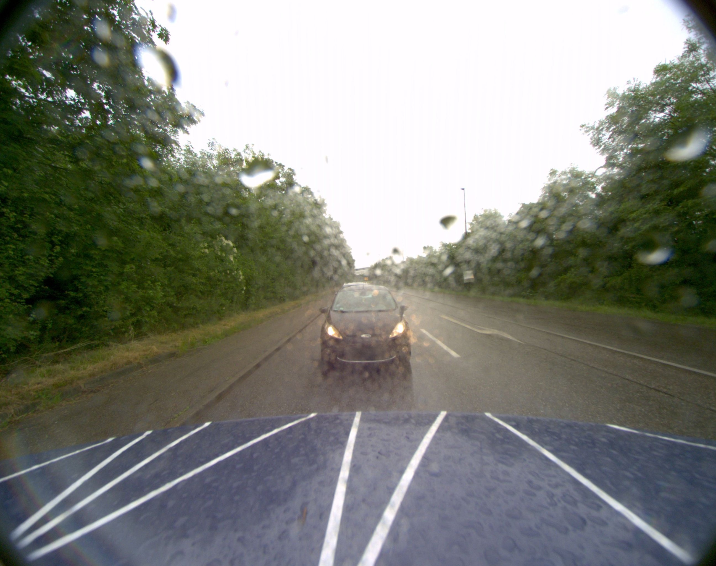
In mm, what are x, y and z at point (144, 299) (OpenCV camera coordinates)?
(-5077, 313, 5952)

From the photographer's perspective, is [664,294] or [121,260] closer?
[121,260]

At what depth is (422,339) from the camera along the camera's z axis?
7.08 meters

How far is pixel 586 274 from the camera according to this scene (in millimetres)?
14185

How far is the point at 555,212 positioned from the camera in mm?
15251

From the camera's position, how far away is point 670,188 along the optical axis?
361 inches

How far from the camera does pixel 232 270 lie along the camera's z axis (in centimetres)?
1005

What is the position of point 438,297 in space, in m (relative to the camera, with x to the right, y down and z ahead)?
(6.84, 1.00, 21.68)

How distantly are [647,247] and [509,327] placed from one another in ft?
23.1

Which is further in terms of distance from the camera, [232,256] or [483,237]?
[483,237]

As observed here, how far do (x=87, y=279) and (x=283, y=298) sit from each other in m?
12.1

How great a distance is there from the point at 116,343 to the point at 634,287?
1670 centimetres

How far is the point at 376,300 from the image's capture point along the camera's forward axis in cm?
642

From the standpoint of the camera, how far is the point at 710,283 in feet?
27.7

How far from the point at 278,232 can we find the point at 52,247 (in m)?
14.2

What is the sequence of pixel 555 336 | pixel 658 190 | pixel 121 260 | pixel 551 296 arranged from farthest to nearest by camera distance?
pixel 551 296
pixel 658 190
pixel 555 336
pixel 121 260

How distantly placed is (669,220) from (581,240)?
11.7ft

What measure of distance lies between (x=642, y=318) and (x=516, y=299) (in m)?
7.95

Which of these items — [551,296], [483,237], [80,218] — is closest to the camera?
[80,218]

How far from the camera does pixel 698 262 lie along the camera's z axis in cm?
820

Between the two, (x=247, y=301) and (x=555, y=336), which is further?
(x=247, y=301)

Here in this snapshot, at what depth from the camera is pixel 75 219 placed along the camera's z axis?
4.70 meters

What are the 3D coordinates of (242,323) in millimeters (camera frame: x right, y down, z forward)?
(-4559, 1472, 9786)
